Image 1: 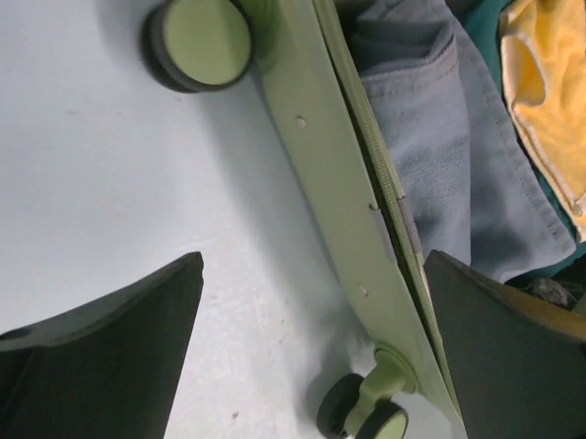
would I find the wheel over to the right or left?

left

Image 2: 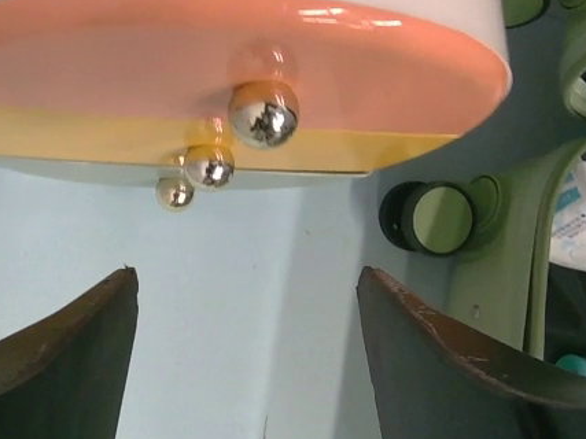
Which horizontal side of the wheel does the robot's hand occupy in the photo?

left

